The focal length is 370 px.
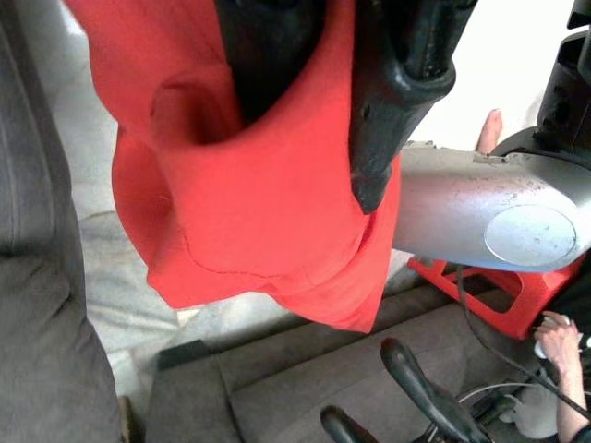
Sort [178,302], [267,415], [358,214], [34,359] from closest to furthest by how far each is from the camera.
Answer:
[358,214]
[178,302]
[34,359]
[267,415]

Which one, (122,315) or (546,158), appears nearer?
(546,158)

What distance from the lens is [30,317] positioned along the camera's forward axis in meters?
0.284

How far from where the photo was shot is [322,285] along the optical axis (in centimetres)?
12.4

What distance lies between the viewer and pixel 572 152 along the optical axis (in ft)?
0.769

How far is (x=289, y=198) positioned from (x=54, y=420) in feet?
1.107

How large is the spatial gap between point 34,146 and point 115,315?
2.291 feet

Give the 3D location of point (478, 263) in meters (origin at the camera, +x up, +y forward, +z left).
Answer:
(-0.034, 0.277, -0.138)

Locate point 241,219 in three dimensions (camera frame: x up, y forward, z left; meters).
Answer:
(0.000, 0.062, 0.010)

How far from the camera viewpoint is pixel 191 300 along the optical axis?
122 mm

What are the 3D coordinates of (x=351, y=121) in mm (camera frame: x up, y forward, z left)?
(17, 62, -9)

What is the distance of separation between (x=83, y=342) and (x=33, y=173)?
0.161 meters

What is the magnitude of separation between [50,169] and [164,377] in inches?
30.30

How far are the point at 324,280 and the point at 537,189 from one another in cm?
19.8

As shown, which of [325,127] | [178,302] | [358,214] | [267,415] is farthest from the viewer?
[267,415]

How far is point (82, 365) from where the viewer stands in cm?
31.0

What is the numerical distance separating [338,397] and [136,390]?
0.618 metres

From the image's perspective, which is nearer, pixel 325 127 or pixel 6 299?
pixel 325 127

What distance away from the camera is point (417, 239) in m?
0.283

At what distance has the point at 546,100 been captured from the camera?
0.791 feet

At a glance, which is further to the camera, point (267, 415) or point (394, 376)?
point (267, 415)

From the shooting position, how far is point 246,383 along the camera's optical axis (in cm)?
96.8

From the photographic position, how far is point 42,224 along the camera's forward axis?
0.347 metres
